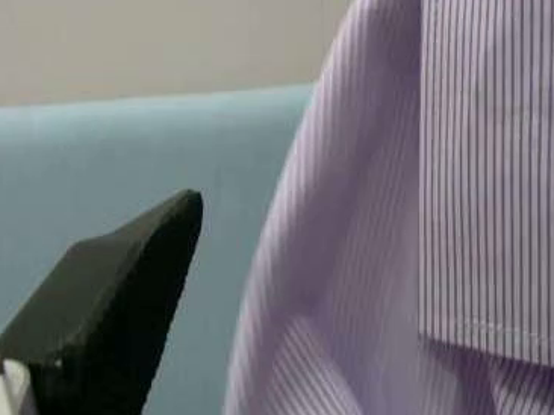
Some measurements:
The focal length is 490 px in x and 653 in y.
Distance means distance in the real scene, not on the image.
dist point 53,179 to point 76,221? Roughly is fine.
0.05 metres.
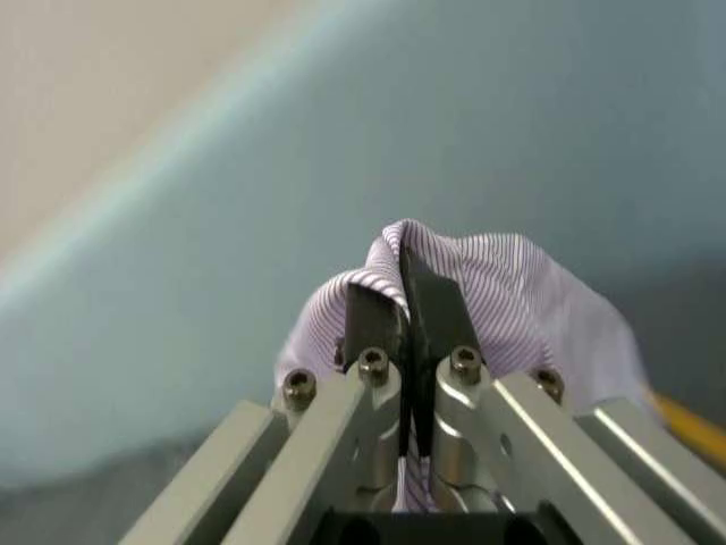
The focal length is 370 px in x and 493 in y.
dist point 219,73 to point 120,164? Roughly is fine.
0.25 metres.
